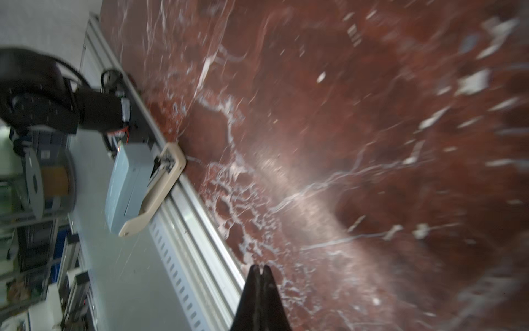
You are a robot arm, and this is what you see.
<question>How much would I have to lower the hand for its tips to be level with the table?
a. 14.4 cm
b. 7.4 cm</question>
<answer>b. 7.4 cm</answer>
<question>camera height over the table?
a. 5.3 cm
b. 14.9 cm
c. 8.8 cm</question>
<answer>b. 14.9 cm</answer>
